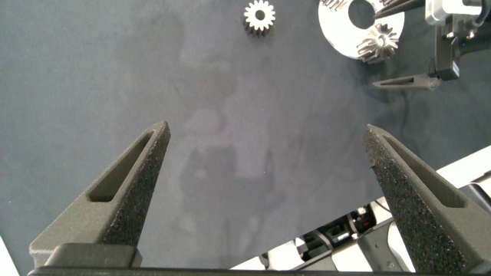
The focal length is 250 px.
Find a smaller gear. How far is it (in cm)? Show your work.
Pixel: (259, 18)
Edges: (244, 17), (275, 19)
Size in the image = sqrt((275 - 244)^2 + (19 - 17)^2) = 31 px
Actual size: about 4.2 cm
Depth = focal length * actual size / size in the image = 250 * 4.2 / 31 = 33.9 cm
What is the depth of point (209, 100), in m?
0.355
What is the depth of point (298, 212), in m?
0.370
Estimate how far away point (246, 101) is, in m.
0.362
